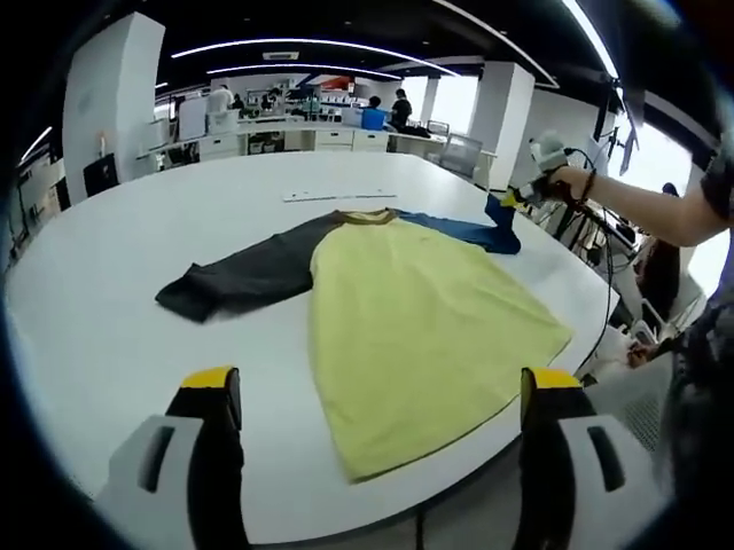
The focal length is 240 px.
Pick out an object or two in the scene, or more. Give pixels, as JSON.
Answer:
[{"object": "table", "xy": [103, 309]}, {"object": "dark sleeve", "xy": [723, 172]}]

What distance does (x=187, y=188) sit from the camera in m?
0.542

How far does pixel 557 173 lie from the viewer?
1.096ft

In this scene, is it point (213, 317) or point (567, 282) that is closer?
point (213, 317)

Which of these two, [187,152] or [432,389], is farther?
[187,152]

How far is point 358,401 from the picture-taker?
7.64 inches

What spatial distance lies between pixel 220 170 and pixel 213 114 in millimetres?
1614

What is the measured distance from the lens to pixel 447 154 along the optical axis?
2745mm

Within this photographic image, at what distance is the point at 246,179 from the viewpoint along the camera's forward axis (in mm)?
616

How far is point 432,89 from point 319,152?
6132 millimetres

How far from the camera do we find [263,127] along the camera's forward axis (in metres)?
2.012

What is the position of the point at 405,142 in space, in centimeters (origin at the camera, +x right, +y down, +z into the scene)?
(36.3, -169.1, 287.9)

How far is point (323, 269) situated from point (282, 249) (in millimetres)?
90

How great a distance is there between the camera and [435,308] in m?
0.304

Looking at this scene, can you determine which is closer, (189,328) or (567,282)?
(189,328)

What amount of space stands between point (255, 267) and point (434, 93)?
6.828 metres

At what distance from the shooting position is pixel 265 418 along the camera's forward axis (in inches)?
6.50

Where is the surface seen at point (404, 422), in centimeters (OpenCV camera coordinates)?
(2.3, 13.3, 18.2)
